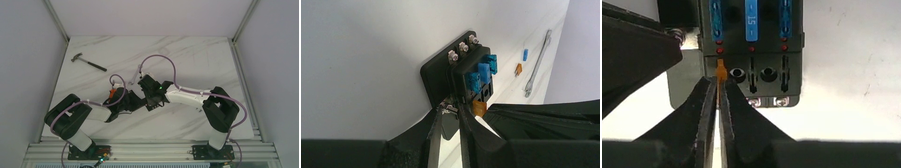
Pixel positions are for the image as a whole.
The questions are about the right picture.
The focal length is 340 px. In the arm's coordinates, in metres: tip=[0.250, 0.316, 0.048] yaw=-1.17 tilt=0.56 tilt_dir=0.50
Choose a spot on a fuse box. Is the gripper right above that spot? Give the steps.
Fuse box: pixel (746, 29)
Where the gripper would land: (717, 54)
Gap right in the picture ≈ 0.015 m
Gap up in the picture ≈ 0.021 m
Picture right, in the arm's axes = (cos(yaw), sin(yaw)) = (cos(-1.17), sin(-1.17)) = (0.390, -0.921)
Picture up, in the arm's axes = (-sin(yaw), cos(yaw)) = (0.921, 0.390)
Move = gap right × picture right + gap up × picture up = 0.015 × (0.390, -0.921) + 0.021 × (0.921, 0.390) = (0.025, -0.006) m
Goal = tip + move = (0.250, 0.316) + (0.025, -0.006) = (0.275, 0.310) m
Distance to move = √(0.025² + (-0.006)²) = 0.026 m
Lined up (within 0.02 m)? 0.026 ≥ 0.02, so no
